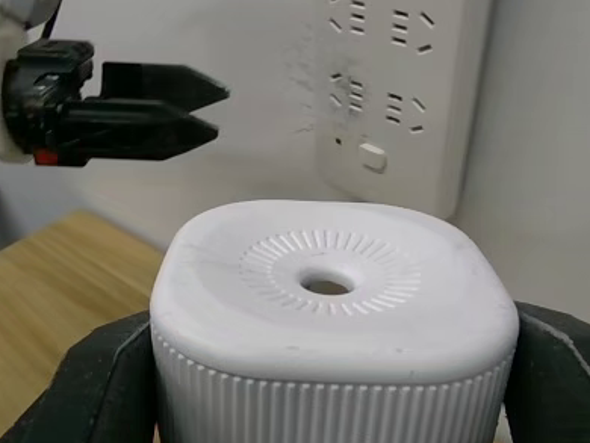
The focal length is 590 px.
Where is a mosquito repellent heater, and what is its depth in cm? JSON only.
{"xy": [329, 371], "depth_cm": 7.4}
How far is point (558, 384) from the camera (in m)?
0.08
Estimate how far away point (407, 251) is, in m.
0.11
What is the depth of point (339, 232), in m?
0.12
